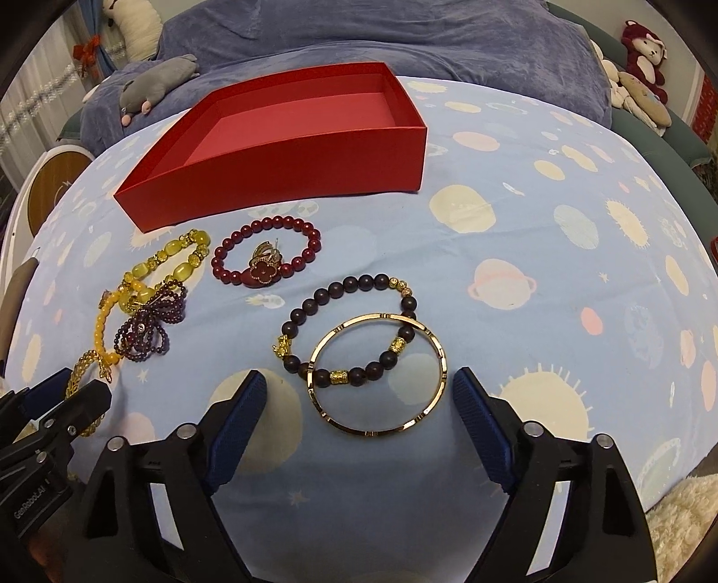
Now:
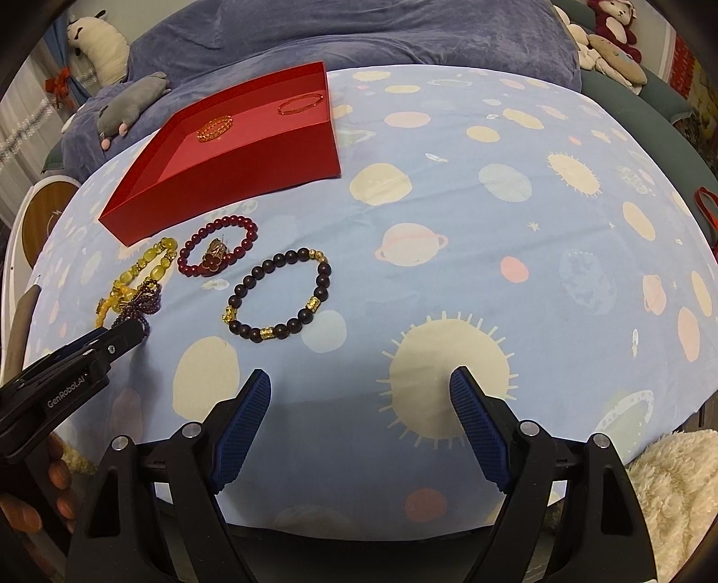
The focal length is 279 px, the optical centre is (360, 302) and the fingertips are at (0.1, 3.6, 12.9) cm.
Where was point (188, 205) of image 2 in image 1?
[225, 196]
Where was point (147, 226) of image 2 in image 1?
[171, 213]
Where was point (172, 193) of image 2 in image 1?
[206, 178]
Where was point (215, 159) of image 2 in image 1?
[264, 147]
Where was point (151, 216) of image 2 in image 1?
[176, 201]
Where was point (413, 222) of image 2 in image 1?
[503, 259]
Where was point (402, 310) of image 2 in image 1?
[499, 359]
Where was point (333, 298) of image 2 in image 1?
[421, 339]
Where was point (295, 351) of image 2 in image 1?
[375, 402]
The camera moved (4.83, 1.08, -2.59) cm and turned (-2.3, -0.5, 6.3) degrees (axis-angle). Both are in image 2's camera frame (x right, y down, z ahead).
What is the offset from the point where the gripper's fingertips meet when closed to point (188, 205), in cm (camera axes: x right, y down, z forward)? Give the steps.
Same point in image 1: (225, 196)
Lens distortion: too large to triangulate
Estimated depth ≈ 19.5 cm
Right of the camera ≈ -14.8 cm
Down from the camera ≈ -8.3 cm
Offset = (right, down, depth) - fingertips = (-14.8, -8.3, 19.5) - (0.1, 3.6, 12.9) = (-14.9, -11.9, 6.6) cm
Between the fingers? no
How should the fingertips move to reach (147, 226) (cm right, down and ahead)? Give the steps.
Same point in image 1: (171, 213)
Lens distortion: too large to triangulate
Estimated depth ≈ 20.0 cm
Right of the camera ≈ -20.2 cm
Down from the camera ≈ -7.2 cm
Offset = (right, down, depth) - fingertips = (-20.2, -7.2, 20.0) - (0.1, 3.6, 12.9) = (-20.3, -10.8, 7.1) cm
Between the fingers? no
